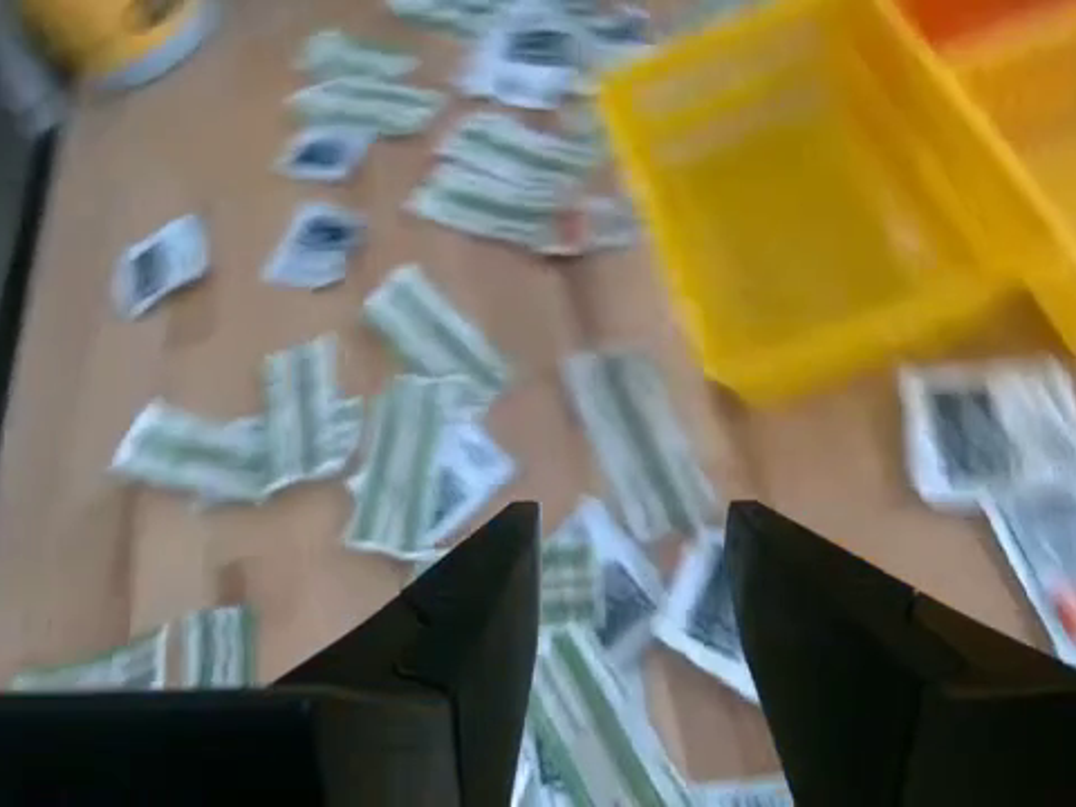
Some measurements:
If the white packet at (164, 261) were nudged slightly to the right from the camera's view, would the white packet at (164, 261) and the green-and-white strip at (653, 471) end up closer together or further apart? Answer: closer together
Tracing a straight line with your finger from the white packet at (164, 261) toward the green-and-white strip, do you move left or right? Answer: right
